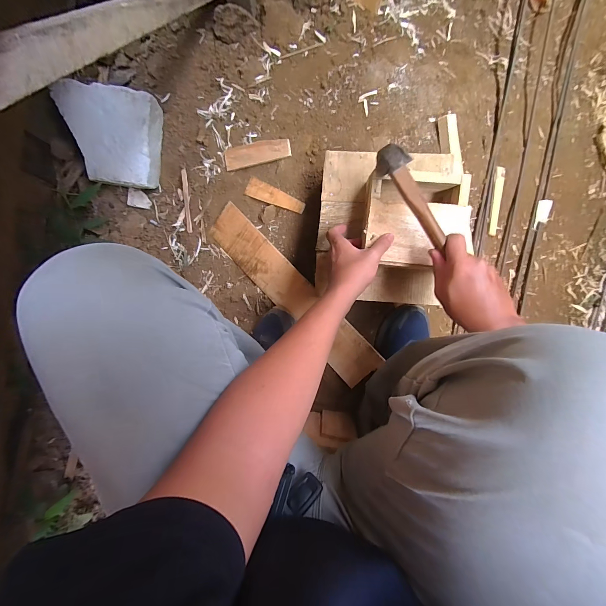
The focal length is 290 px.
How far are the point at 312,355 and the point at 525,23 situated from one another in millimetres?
992

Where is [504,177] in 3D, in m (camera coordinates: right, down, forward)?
(0.452, -0.283, 0.653)

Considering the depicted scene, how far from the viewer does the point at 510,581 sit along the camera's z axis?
7.29 inches

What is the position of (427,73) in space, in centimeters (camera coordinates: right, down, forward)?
(26.0, -47.9, 60.6)

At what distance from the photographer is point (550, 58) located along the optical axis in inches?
28.56

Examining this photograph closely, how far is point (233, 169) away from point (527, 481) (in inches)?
28.01

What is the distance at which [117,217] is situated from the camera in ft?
2.290

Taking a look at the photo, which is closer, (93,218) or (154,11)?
(154,11)

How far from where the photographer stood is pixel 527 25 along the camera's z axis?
2.320 feet

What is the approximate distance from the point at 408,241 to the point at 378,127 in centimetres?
30.2

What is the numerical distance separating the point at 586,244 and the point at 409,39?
24.96 inches

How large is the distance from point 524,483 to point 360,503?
21.6 centimetres

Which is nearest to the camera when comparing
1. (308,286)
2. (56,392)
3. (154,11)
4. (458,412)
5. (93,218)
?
(458,412)

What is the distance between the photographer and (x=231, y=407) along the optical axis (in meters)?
0.255

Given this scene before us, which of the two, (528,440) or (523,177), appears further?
(523,177)

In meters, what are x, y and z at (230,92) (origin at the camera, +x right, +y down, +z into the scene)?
(-0.169, -0.491, 0.678)

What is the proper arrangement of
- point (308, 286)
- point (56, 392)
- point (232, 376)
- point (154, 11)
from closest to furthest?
point (56, 392)
point (232, 376)
point (154, 11)
point (308, 286)

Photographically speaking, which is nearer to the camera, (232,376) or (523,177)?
(232,376)

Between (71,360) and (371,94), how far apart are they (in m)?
0.688

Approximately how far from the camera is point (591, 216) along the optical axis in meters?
0.703

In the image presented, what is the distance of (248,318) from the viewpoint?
0.703 meters

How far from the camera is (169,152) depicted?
70.3 centimetres

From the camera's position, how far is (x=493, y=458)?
0.171m
